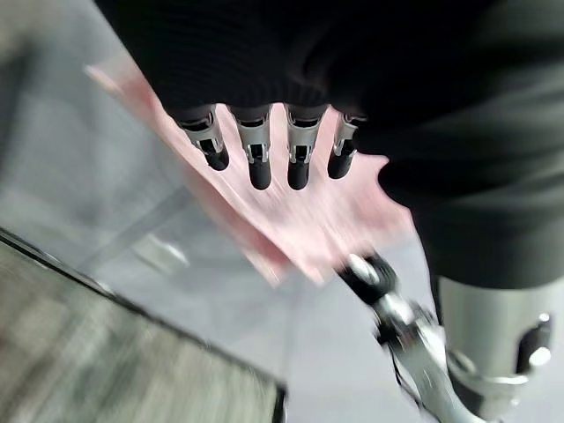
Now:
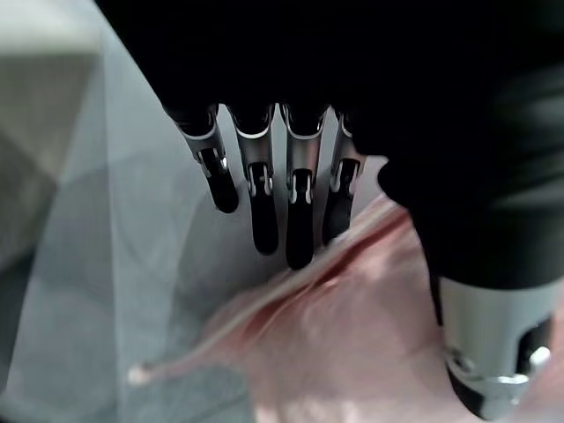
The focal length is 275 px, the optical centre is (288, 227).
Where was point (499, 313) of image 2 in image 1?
on the gripper
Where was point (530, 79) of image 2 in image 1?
on the gripper
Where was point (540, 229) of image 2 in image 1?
on the gripper
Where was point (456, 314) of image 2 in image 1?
on the gripper
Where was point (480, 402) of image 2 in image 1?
on the gripper
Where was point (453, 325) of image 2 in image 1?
on the gripper
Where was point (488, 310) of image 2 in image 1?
on the gripper
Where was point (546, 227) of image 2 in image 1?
on the gripper
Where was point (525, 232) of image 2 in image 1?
on the gripper
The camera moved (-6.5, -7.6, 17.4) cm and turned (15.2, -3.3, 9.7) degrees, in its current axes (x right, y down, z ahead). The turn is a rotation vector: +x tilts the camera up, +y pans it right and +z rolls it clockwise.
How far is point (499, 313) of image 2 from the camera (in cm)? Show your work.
In image 1: it moves with the camera, so can't triangulate
Estimated depth ≈ 8.0 cm
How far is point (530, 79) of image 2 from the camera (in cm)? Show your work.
In image 1: it moves with the camera, so can't triangulate
Estimated depth ≈ 4.5 cm
